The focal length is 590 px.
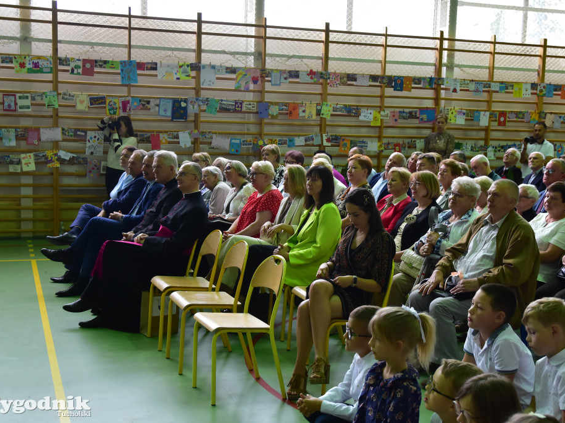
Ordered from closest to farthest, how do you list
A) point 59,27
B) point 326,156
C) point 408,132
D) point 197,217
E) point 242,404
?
1. point 242,404
2. point 197,217
3. point 326,156
4. point 59,27
5. point 408,132

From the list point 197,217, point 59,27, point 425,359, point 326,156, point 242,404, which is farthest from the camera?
point 59,27

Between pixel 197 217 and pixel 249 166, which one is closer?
pixel 197 217

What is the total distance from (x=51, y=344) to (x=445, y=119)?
281 inches

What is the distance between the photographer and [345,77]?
9096 mm

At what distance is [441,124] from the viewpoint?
30.5 ft

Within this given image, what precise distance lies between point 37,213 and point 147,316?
4629 millimetres

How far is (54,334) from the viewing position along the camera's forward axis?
4.31 meters

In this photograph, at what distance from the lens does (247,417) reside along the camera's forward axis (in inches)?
119

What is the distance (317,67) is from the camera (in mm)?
9216

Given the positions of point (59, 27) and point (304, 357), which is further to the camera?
point (59, 27)

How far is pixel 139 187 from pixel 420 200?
2.95 m

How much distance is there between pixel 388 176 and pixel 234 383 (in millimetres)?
2353

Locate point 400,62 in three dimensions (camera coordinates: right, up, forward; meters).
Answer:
(1.93, 2.45, 9.57)

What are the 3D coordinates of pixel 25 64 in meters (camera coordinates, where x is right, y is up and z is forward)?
(-3.40, 1.95, 7.85)

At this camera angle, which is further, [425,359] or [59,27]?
[59,27]

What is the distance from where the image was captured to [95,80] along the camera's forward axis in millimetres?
8331

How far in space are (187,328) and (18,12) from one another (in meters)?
5.74

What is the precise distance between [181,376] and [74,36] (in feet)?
20.2

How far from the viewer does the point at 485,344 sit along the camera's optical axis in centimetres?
255

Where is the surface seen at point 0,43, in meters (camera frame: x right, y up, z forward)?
(-3.77, 2.26, 7.95)

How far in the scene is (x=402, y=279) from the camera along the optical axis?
13.4 ft

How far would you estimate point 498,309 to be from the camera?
249cm
